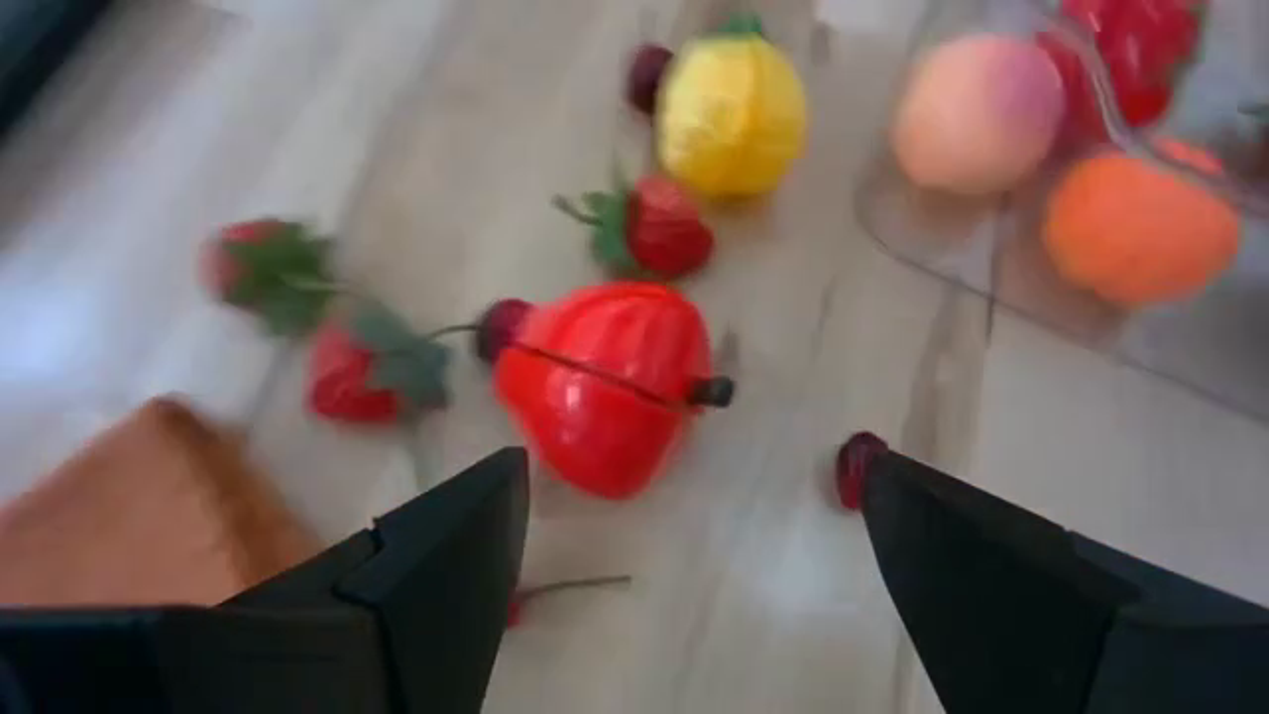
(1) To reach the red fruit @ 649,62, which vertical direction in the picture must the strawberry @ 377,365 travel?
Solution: Up
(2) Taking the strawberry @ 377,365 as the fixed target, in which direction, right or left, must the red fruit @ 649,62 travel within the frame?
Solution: Left
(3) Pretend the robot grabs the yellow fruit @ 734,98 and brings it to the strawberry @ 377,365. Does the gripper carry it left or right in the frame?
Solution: Left
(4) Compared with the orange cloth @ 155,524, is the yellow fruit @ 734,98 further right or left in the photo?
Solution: Right
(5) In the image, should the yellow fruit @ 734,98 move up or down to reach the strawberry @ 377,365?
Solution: Down
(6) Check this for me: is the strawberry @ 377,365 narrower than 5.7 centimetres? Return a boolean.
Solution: True
